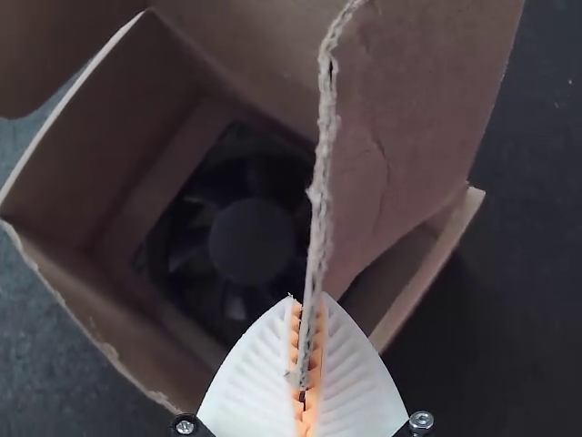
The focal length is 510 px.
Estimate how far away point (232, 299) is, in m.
0.250
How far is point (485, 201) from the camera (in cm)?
24.5
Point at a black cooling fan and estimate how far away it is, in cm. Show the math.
Pixel: (245, 241)
Endpoints: (190, 314), (307, 152)
Apparent size = √((307 − 190)² + (314 − 152)²) = 200 px
Real size ≈ 10.4 cm
Distance from the camera = focal length × real size / apparent size = 510 × 10.4 / 200 = 26.5 cm
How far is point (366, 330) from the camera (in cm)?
23.8
